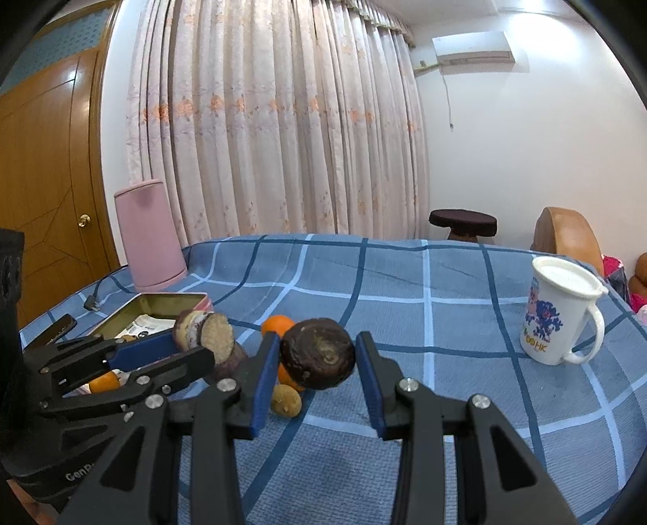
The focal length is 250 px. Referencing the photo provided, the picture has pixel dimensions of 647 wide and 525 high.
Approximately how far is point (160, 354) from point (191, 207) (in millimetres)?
1074

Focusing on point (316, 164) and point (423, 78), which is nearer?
point (316, 164)

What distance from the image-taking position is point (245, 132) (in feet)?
3.524

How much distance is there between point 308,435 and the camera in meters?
0.161

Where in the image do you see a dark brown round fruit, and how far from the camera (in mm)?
(320,353), 115 mm

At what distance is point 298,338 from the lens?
121mm

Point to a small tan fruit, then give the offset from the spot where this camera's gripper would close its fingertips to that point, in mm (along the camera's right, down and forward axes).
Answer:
(285, 400), offset (-25, 60, 46)

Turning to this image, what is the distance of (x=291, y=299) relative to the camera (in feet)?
1.173

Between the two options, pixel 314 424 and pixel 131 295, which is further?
pixel 131 295

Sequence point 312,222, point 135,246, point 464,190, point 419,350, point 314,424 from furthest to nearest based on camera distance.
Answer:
point 464,190 > point 312,222 > point 135,246 > point 419,350 > point 314,424

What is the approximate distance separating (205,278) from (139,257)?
0.513ft

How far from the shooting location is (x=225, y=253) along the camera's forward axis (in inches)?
19.44

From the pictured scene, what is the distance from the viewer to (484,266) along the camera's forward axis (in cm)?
31.3

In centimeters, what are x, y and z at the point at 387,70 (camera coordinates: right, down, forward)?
(62.7, -180.1, 152.2)

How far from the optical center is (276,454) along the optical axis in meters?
0.146

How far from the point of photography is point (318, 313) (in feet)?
1.057

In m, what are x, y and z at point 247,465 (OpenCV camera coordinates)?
(-0.049, 0.137, 0.136)

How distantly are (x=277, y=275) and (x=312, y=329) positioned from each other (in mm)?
312

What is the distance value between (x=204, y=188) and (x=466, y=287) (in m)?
1.148

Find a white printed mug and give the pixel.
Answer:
[558, 315]
